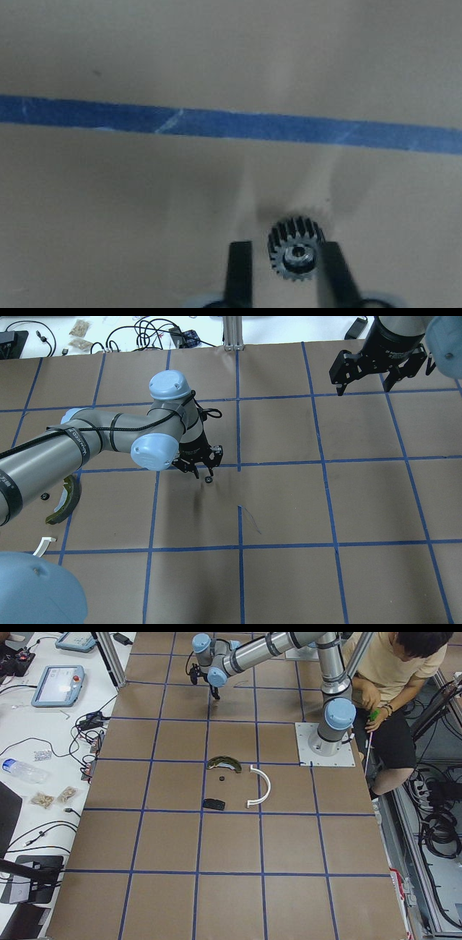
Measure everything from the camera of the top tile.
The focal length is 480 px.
how far to strafe and how far to raise or lower to aim at the bearing gear at (x=298, y=248)
(Unit: centimetres) 0.6 centimetres to the right, then 0.2 centimetres up
